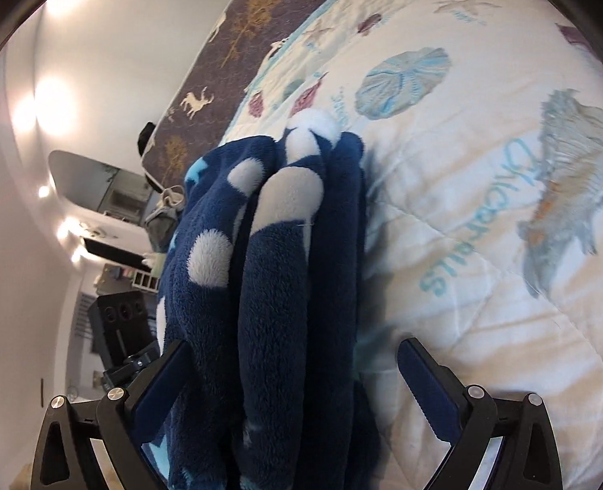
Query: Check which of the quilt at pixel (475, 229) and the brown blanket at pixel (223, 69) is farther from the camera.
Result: The brown blanket
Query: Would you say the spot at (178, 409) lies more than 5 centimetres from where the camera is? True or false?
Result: True
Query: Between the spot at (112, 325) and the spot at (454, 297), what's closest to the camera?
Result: The spot at (454, 297)
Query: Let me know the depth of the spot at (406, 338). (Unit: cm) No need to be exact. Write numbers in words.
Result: Ten centimetres
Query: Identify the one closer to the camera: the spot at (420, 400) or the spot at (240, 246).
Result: The spot at (420, 400)
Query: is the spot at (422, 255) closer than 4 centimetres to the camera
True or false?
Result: False
